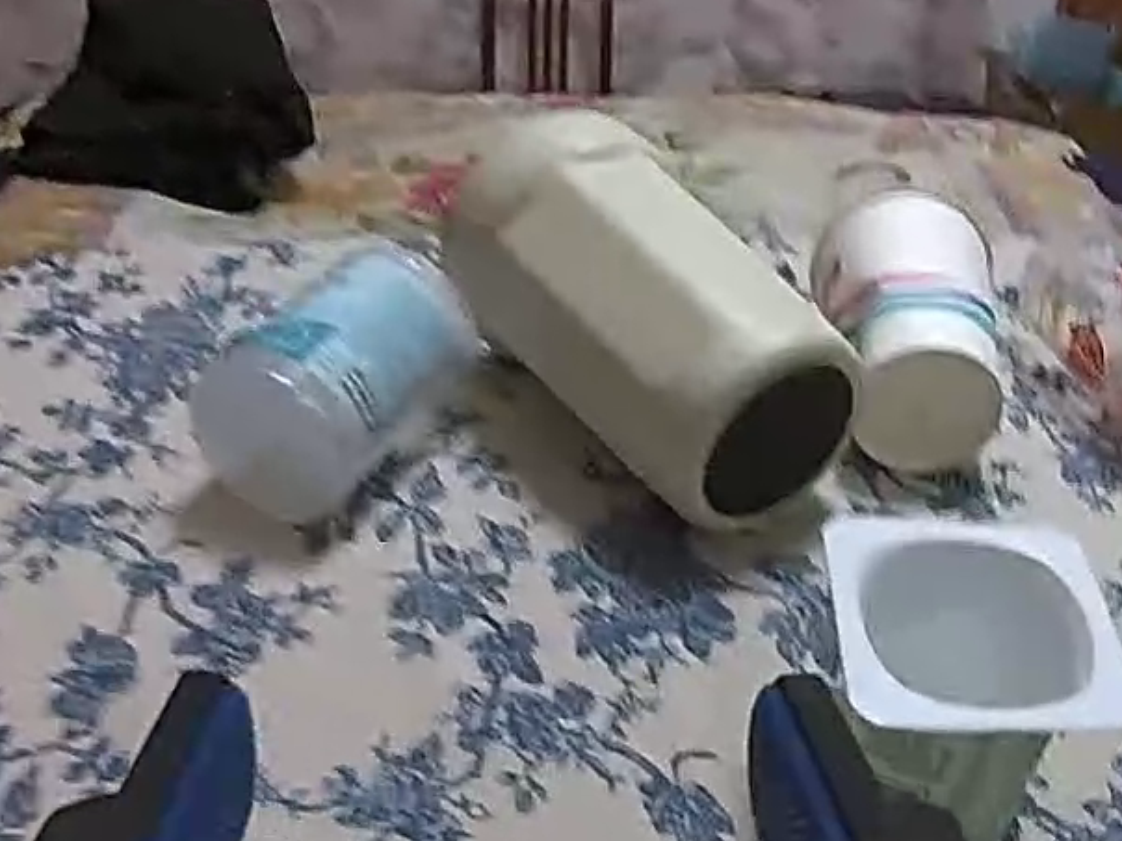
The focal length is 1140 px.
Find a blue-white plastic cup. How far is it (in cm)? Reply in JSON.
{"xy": [333, 383], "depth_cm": 31.1}
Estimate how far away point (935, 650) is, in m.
0.234
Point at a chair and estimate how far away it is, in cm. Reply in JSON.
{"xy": [550, 26], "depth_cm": 207.1}
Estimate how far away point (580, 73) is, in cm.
212.1
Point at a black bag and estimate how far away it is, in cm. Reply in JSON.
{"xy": [173, 93], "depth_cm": 120.0}
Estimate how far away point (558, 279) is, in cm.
33.6
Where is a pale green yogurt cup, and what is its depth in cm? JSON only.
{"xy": [983, 661], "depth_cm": 22.8}
